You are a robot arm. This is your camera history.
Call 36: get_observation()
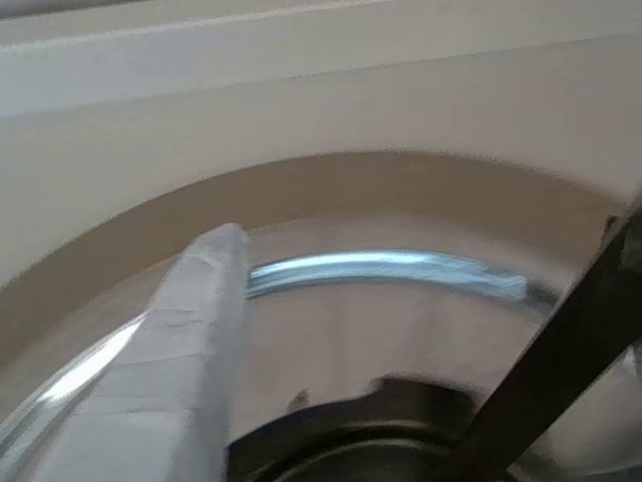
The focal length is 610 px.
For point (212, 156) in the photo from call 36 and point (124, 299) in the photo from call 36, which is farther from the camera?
point (212, 156) in the photo from call 36
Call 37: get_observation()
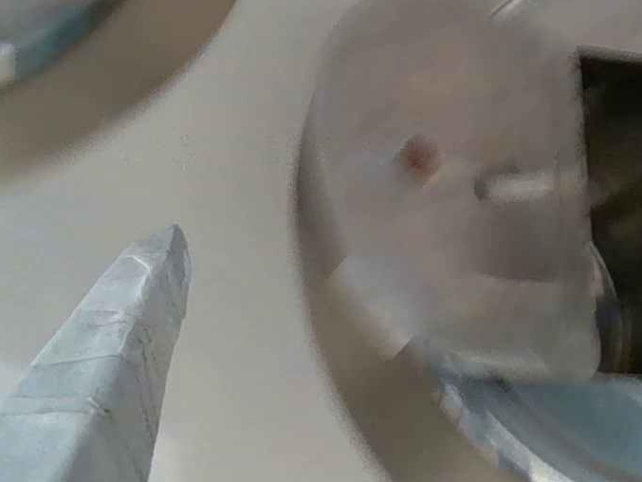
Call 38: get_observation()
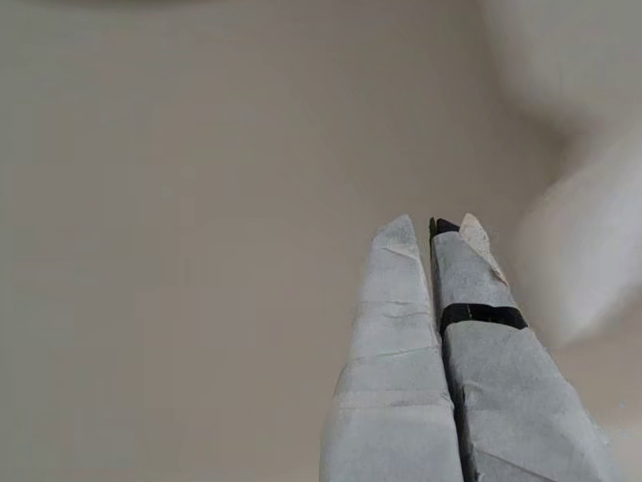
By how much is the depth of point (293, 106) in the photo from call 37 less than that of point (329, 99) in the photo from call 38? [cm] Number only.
12.2
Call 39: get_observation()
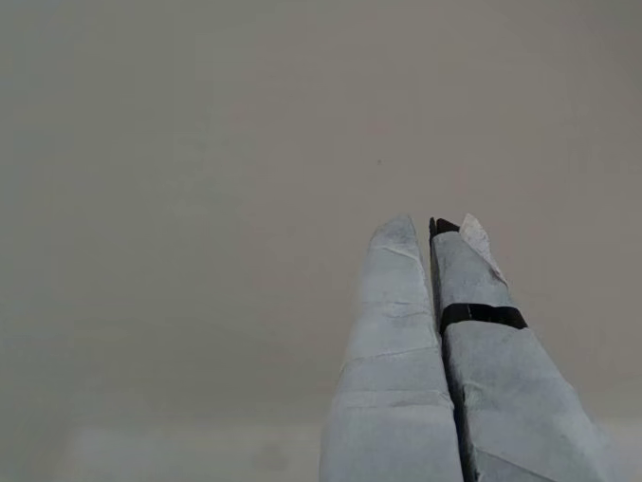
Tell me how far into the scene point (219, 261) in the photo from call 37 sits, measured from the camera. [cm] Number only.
22.8
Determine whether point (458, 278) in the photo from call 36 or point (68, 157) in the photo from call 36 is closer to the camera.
point (458, 278) in the photo from call 36
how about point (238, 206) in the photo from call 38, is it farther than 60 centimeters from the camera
No.
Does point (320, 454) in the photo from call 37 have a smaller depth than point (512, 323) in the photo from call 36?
No.
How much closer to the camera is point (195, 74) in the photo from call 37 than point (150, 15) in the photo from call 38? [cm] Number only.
14.5
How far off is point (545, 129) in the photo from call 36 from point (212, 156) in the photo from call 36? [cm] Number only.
11.7
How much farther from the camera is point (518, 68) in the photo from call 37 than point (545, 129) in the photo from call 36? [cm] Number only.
4.1
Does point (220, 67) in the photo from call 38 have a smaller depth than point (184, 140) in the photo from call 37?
No.
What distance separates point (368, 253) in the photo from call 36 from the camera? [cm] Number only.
18.2
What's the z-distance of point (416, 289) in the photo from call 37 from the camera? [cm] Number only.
22.0
